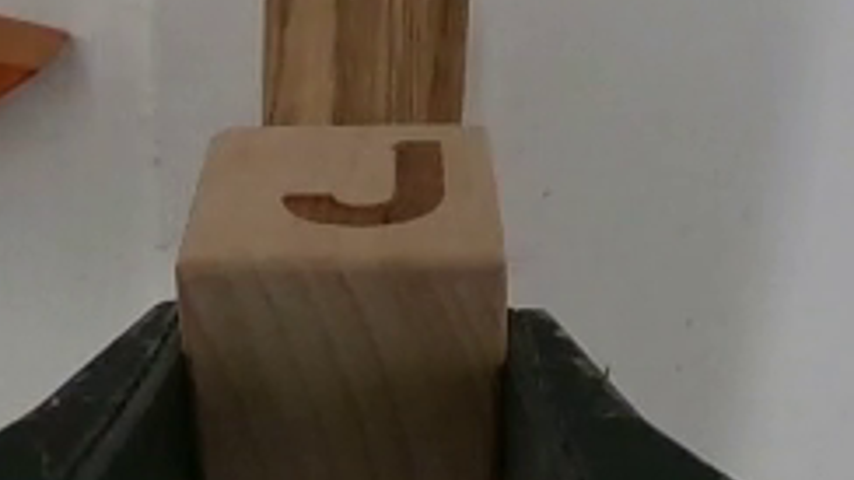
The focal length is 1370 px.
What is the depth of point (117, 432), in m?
0.10
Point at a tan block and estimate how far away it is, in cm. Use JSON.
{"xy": [341, 275], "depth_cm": 12.2}
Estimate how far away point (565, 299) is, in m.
0.26
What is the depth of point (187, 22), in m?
0.24
